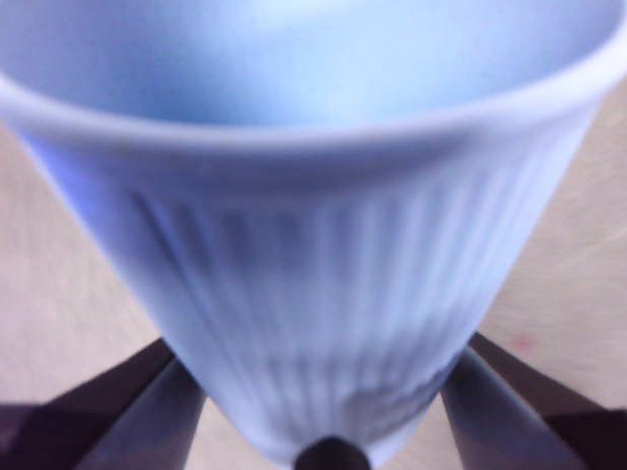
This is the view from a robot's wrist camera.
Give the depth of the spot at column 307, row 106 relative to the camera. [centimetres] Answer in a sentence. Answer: The depth of the spot at column 307, row 106 is 12.2cm.
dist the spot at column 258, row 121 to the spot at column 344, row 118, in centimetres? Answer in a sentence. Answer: Between the spot at column 258, row 121 and the spot at column 344, row 118, the distance is 2.3cm.
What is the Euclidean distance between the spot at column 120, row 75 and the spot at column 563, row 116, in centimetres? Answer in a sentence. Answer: A string stretched from the spot at column 120, row 75 to the spot at column 563, row 116 would measure 7.8cm.
